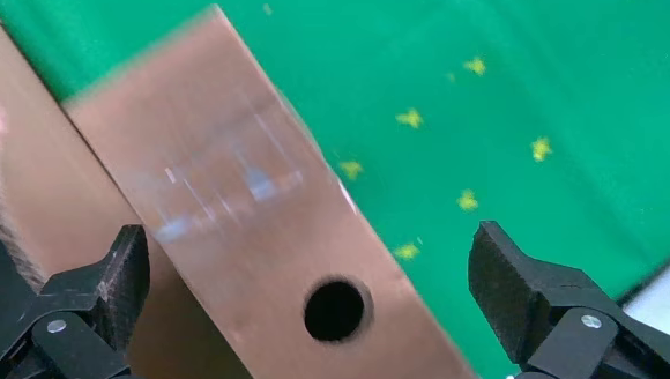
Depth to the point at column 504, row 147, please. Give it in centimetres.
41.0 cm
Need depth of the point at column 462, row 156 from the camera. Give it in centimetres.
40.4 cm
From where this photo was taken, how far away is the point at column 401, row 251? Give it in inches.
15.6 in
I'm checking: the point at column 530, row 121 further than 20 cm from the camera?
yep
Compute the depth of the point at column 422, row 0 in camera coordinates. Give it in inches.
15.7 in
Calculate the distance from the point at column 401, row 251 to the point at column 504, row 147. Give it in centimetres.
11.4 cm
